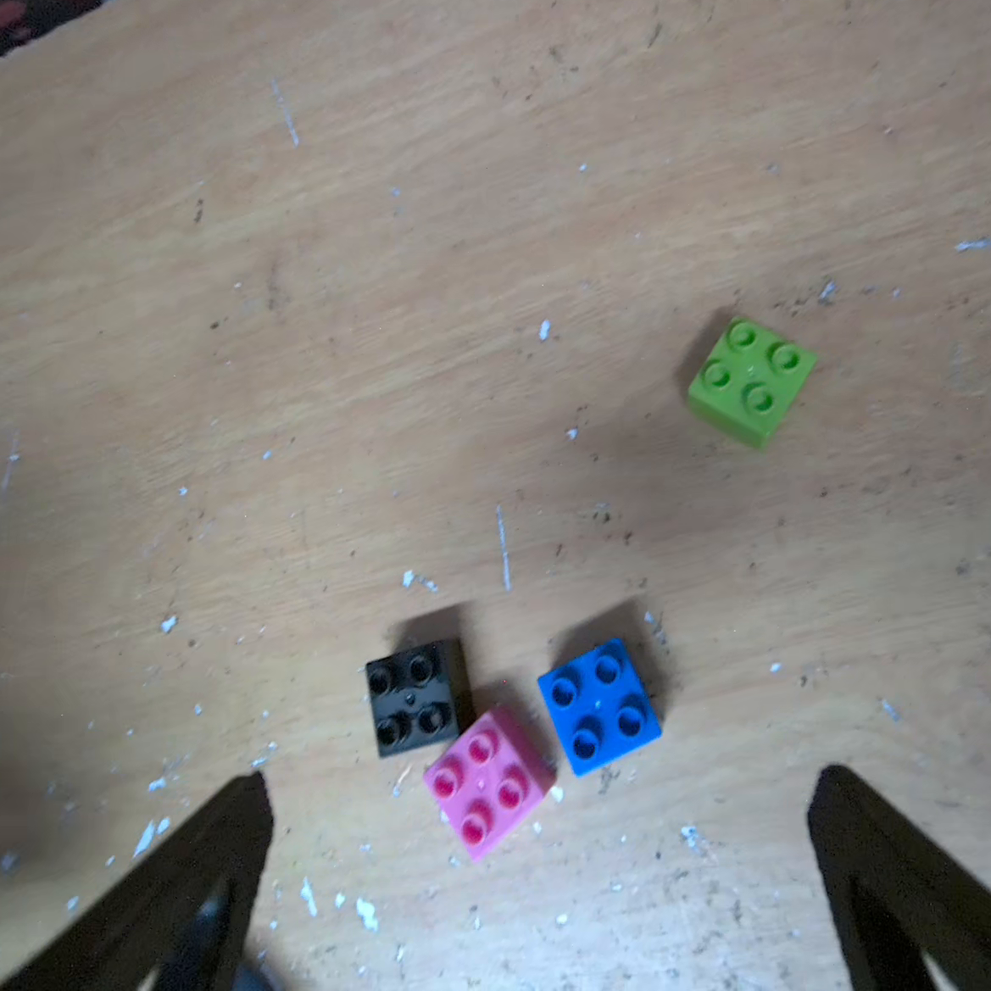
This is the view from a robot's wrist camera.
> Which way should a wrist camera swing, right or left, to re-center its view from the pink brick located at (490, 781) to the green brick located at (755, 370)?
Right.
> With left and right reversed by mistake, which of the green brick located at (755, 370) or the blue brick located at (597, 703) would be picked as 'the one on the left'?
The green brick.
